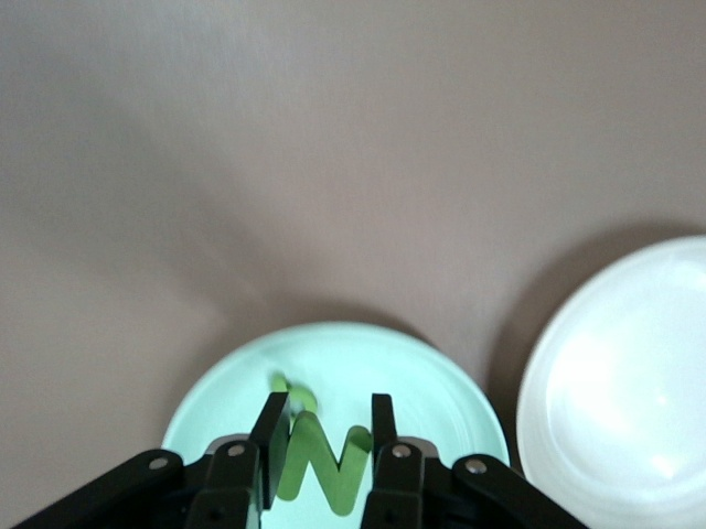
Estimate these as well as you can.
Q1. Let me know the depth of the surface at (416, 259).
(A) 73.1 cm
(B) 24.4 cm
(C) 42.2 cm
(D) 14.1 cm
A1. B

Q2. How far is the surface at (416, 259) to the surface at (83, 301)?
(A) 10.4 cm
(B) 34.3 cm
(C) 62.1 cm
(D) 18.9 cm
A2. D

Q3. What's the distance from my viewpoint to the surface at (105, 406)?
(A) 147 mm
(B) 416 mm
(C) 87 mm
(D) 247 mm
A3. D

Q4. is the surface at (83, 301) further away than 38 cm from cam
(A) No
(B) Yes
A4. A

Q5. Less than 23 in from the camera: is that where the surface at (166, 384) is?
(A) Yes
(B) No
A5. A

